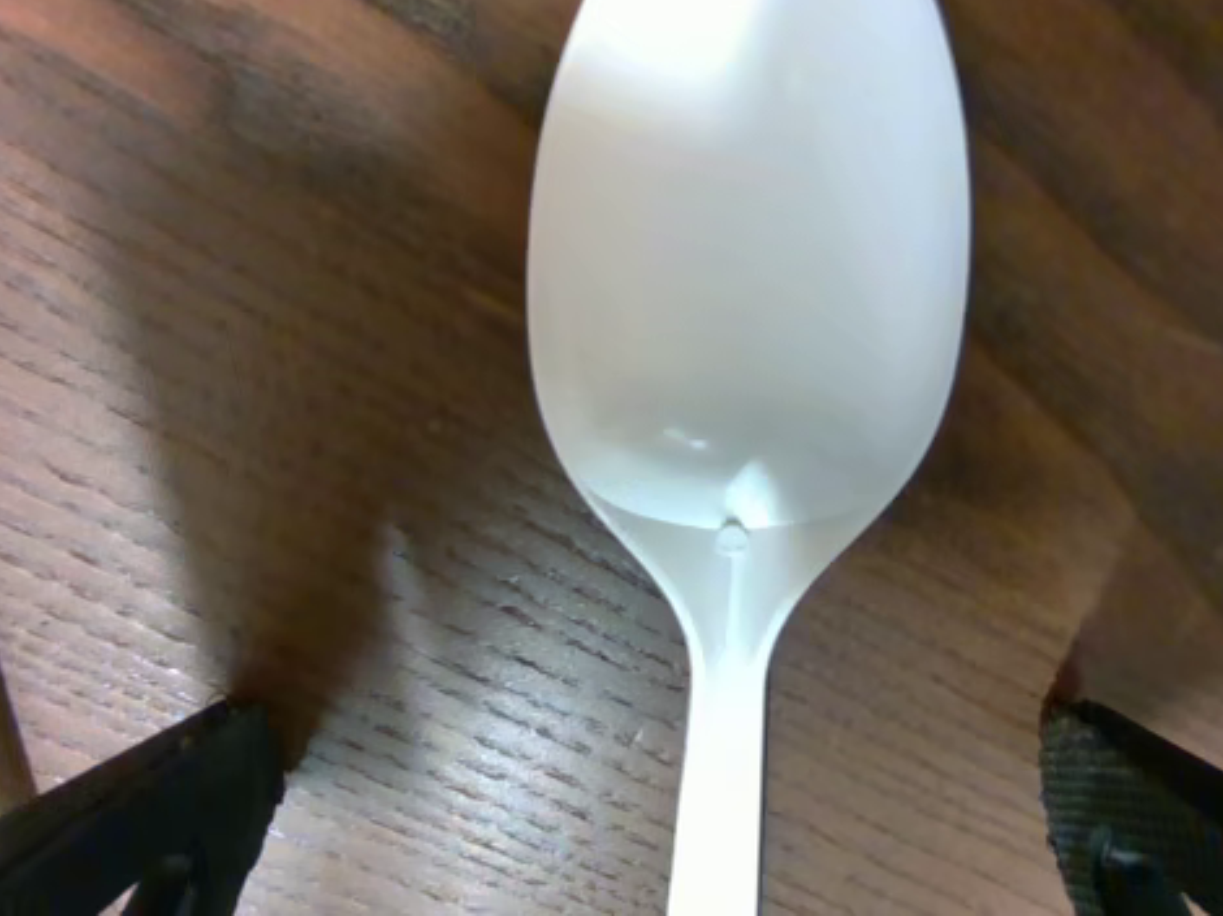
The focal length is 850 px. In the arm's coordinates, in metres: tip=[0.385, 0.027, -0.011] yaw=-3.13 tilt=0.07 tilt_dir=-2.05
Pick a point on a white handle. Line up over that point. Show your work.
White handle: pixel (722, 794)
Going straight down, the gripper lands at: (644, 728)
Error right in the image: about 0.010 m
Error up in the image: about -0.009 m
Image right, in the arm's axes = (cos(yaw), sin(yaw)) = (cos(-3.13), sin(-3.13)) = (-1.000, -0.012)
Image up, in the arm's axes = (-sin(yaw), cos(yaw)) = (0.012, -1.000)
Move = error right * image right + error up * image up = 0.010 * (-1.000, -0.012) + (-0.009) * (0.012, -1.000) = (-0.010, 0.009) m
Goal = tip + move = (0.385, 0.027) + (-0.010, 0.009) = (0.375, 0.036) m
Length of the move = sqrt((-0.010)^2 + 0.009^2) = 0.013 m
Lined up before moving (within 0.02 m)? 0.013 < 0.02, so yes
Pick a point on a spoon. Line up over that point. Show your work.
Spoon: pixel (750, 240)
Going straight down, the gripper lands at: (644, 728)
Error right in the image: about 0.009 m
Error up in the image: about 0.057 m
Image right, in the arm's axes = (cos(yaw), sin(yaw)) = (cos(-3.13), sin(-3.13)) = (-1.000, -0.012)
Image up, in the arm's axes = (-sin(yaw), cos(yaw)) = (0.012, -1.000)
Move = error right * image right + error up * image up = 0.009 * (-1.000, -0.012) + 0.057 * (0.012, -1.000) = (-0.008, -0.057) m
Goal = tip + move = (0.385, 0.027) + (-0.008, -0.057) = (0.377, -0.030) m
Length of the move = sqrt((-0.008)^2 + (-0.057)^2) = 0.058 m
Lined up before moving (within 0.02 m)? 0.058 >= 0.02, so no
